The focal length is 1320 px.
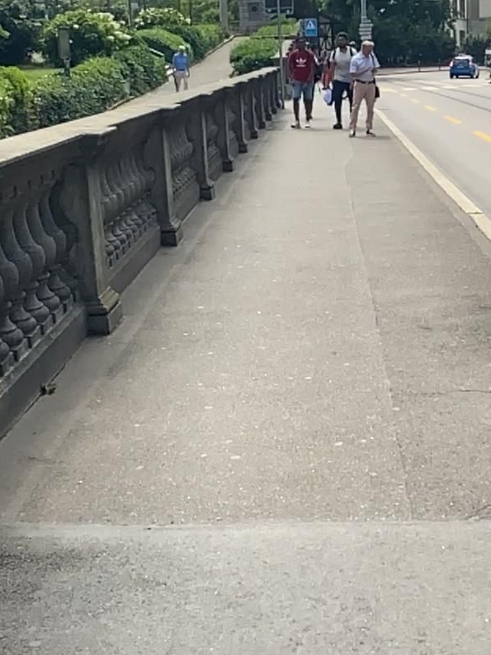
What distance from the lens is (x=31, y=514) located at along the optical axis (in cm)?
427

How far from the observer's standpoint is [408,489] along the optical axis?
443 cm

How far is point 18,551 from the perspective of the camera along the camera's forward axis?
13.0 ft

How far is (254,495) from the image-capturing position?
14.3 feet

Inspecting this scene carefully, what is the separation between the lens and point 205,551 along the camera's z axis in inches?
154
